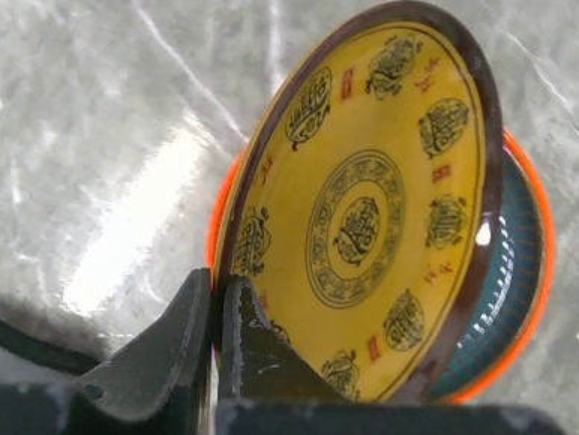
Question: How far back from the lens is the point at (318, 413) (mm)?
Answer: The depth is 33 mm.

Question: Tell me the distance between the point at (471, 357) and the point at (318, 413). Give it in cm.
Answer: Approximately 25.7 cm.

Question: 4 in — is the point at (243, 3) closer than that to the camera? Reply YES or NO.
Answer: NO

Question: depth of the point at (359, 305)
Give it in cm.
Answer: Close to 20.8 cm.

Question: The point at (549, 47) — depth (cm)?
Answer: Looks like 27.3 cm.

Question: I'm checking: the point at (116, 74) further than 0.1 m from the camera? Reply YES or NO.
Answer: YES

